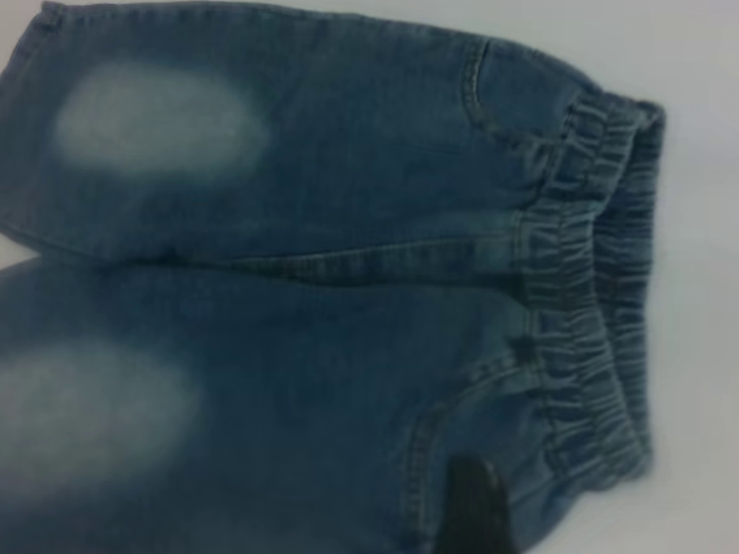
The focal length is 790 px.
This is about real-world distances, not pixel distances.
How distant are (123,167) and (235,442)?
237mm

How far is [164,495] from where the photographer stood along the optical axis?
1.459ft

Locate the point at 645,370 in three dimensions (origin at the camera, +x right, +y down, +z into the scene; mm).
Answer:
(145, 50, 418)

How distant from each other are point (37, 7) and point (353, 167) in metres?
0.356

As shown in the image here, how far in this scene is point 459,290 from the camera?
45.4 centimetres

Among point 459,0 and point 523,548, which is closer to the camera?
point 523,548

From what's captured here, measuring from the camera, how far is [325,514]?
1.378 ft

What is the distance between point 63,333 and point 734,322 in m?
0.401

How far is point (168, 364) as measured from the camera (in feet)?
1.591

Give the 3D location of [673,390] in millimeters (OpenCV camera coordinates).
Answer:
(157, 59, 410)

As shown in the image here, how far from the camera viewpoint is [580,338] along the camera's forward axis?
42.3 centimetres

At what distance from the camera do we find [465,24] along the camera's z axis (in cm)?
56.2

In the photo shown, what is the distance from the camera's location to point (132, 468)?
1.506ft

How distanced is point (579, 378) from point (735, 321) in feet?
0.287

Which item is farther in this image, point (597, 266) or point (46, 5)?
point (46, 5)

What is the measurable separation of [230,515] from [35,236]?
262 millimetres

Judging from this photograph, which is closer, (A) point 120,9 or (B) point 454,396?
(B) point 454,396

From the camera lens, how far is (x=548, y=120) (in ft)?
1.655

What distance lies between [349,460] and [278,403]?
56mm

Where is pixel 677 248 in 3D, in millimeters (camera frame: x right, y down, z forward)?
(171, -16, 446)

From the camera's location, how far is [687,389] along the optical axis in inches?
16.11
